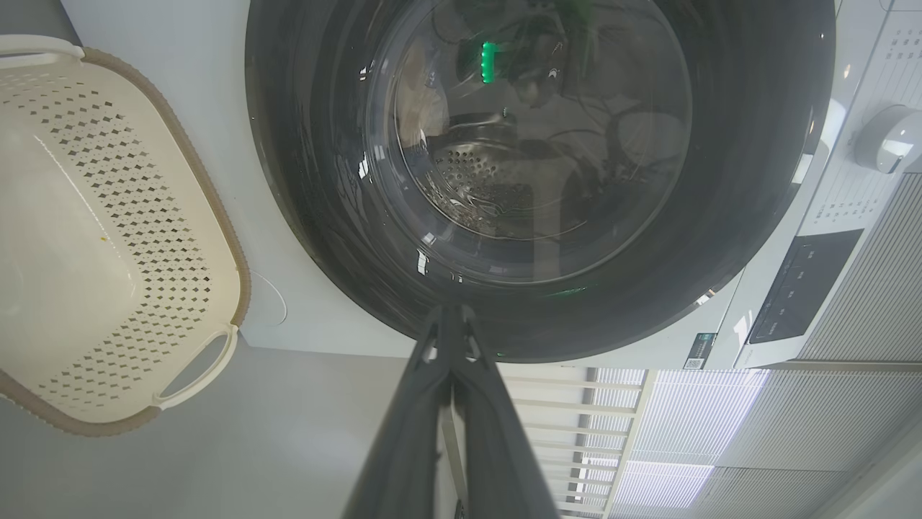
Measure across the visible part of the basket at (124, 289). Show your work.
Actual size ≈ 30.7 cm
Edges: (124, 63), (124, 430)
Size in the image = 430 - 63 = 367 px
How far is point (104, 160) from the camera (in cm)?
34.9
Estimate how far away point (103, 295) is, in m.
0.380
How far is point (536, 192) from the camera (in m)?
0.344
